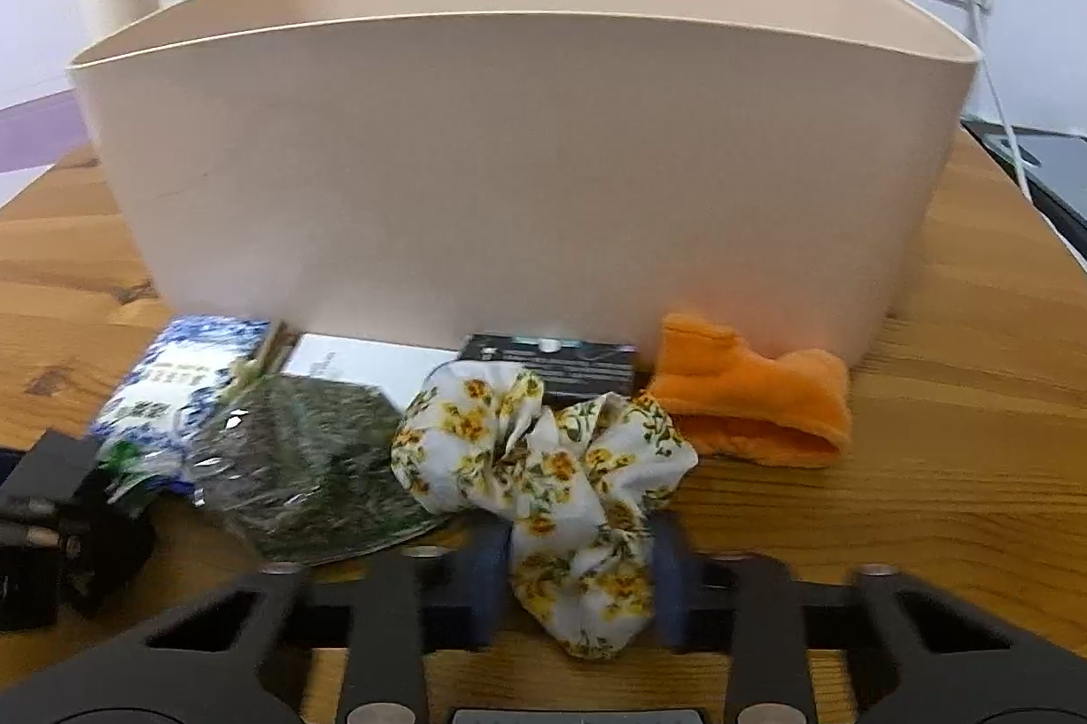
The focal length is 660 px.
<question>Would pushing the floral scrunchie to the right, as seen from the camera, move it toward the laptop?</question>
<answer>Yes.</answer>
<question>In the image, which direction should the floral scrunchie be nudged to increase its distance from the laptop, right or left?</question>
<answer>Left.</answer>
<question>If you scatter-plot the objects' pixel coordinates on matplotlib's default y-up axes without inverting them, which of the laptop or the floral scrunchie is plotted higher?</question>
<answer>The floral scrunchie.</answer>
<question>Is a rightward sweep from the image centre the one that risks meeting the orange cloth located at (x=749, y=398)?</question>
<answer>Yes.</answer>
